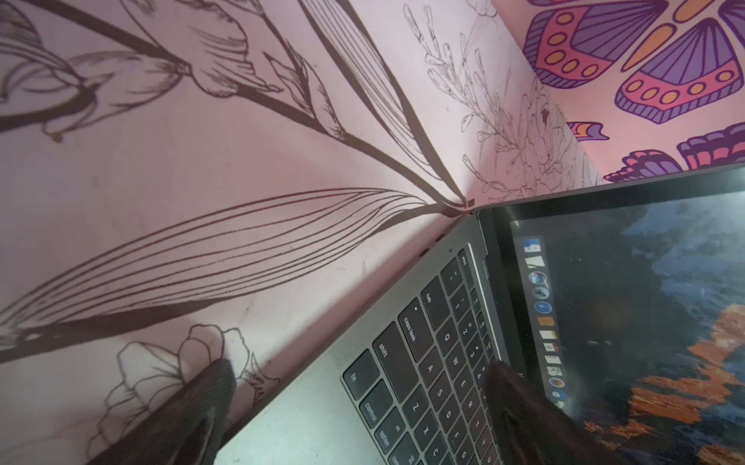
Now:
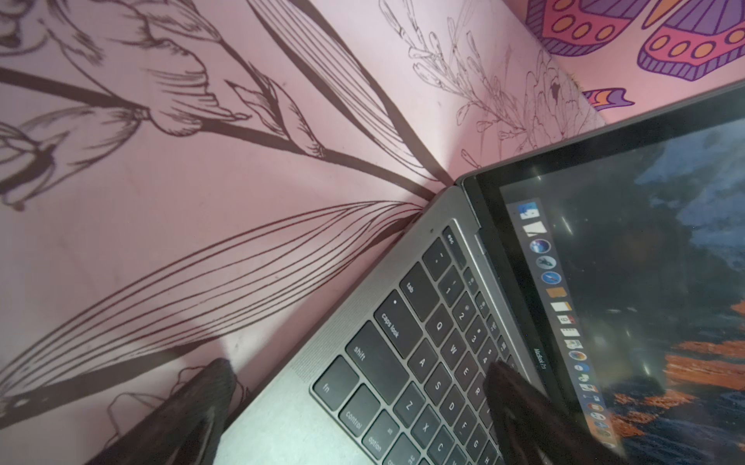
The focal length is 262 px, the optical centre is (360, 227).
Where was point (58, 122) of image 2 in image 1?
[105, 62]
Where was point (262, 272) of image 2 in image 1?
[278, 241]
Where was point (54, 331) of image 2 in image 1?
[75, 268]
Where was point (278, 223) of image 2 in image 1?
[297, 195]
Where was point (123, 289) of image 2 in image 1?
[147, 236]
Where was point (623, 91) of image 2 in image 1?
[600, 126]
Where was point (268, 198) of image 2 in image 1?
[290, 170]
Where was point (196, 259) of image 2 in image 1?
[218, 217]
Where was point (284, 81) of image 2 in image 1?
[315, 63]
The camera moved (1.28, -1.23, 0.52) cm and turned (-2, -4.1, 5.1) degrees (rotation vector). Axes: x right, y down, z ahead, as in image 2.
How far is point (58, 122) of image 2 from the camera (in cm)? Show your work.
In image 1: (105, 62)
Lens distortion: small, but non-square pixels can throw off triangulation
Depth by eye ≈ 7.0 cm
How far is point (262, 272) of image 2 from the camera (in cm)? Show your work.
In image 1: (278, 241)
Lens distortion: small
With the camera's turn undone = (278, 241) rotated by (2, 4.1, -5.1) degrees = (299, 238)
Shift in x = 299 − 262 = 37 px
Pixels from centre = 299 − 360 = -61 px
Depth = (focal length × move right − pixels from centre × move ahead) ÷ shift = (262 × 1.28 − (-61) × 0.52) ÷ 37 = (335.36 − (-31.72)) ÷ 37 = 367.08 ÷ 37 = 9.9 cm
